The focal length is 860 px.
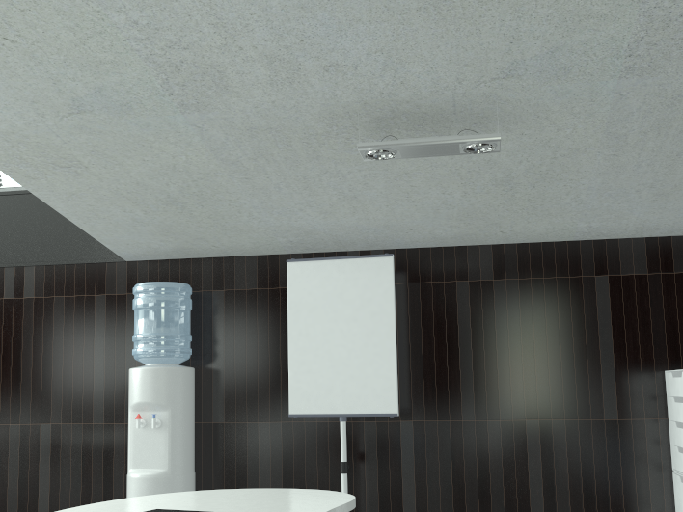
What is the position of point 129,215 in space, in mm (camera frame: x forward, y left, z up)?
(4980, 1238, 236)

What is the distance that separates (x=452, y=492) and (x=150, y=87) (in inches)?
123

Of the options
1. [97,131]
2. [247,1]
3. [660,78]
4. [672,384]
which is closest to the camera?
[247,1]

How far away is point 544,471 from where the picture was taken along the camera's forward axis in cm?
519

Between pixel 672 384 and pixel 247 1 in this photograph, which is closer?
pixel 247 1

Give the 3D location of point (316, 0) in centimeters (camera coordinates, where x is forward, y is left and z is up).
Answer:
(298, 9, 88)

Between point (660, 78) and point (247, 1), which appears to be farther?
point (660, 78)

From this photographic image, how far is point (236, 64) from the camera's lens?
133 inches

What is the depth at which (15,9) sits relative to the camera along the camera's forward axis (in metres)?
3.02

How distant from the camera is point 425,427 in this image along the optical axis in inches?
210

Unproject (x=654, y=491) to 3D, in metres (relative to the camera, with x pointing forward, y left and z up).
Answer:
(5.07, -1.85, -1.39)

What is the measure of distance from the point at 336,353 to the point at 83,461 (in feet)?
6.47

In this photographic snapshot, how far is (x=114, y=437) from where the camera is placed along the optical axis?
223 inches

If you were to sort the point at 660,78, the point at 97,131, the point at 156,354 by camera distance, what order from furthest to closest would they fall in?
the point at 156,354, the point at 97,131, the point at 660,78

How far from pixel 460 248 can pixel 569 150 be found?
58.1 inches

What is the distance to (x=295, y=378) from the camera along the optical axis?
5.13m

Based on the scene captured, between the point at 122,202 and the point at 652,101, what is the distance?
280 centimetres

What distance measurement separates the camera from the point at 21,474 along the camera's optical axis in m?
5.73

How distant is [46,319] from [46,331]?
3.2 inches

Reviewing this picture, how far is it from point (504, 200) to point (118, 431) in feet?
9.72

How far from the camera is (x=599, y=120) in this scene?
12.5 feet

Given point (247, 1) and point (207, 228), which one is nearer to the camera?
point (247, 1)

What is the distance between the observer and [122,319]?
5.78 m
